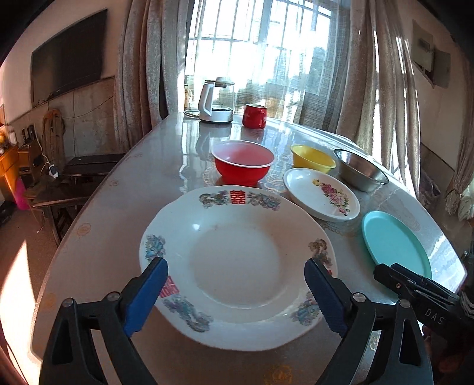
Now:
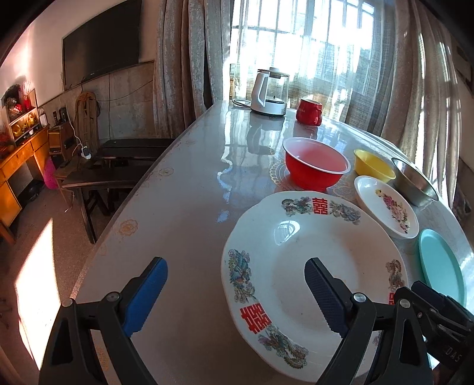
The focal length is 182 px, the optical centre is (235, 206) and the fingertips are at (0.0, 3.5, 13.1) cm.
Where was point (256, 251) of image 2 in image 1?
[173, 237]
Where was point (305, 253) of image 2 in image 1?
[223, 239]
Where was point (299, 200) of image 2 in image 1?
[216, 194]
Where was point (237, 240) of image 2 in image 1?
[155, 228]
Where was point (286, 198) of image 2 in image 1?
[204, 193]
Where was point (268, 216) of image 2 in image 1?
[186, 208]
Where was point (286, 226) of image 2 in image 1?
[203, 216]
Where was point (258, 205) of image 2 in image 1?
[177, 200]
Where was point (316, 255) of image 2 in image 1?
[234, 239]
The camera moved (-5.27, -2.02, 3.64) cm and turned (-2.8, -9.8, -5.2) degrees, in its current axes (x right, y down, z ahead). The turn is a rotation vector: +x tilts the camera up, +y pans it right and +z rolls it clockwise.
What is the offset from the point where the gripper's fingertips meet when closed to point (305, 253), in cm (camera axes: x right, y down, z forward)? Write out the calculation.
In image 1: (223, 239)
Lens distortion: too large to triangulate
Depth ≈ 17.0 cm
Right of the camera ≈ 7.1 cm
Down from the camera ≈ 4.8 cm
Offset = (right, down, depth) - fingertips = (7.1, 4.8, 17.0) - (0.0, 3.5, 13.1) = (7.1, 1.3, 3.9) cm
If I closed now, would that point be between the fingertips? no
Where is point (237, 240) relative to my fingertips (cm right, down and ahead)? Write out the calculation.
In image 1: (155, 228)
Lens distortion: too large to triangulate
Depth ≈ 14.4 cm
Right of the camera = (x - centre x) × depth / focal length = (237 - 235) × 14.4 / 182 = 0.2 cm
Down from the camera = (y - centre y) × depth / focal length = (240 - 206) × 14.4 / 182 = 2.7 cm
Offset = (right, down, depth) - fingertips = (0.2, 2.7, 14.4) - (0.0, 3.5, 13.1) = (0.2, -0.8, 1.3) cm
If I closed now, would that point be between the fingertips? maybe
